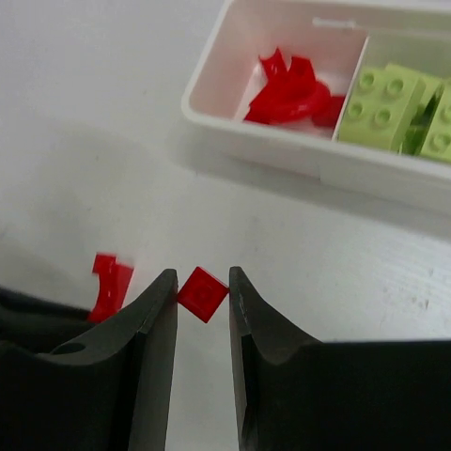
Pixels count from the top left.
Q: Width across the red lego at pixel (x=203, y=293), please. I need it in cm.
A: 1.6
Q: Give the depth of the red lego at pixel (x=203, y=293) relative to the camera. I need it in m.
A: 0.143
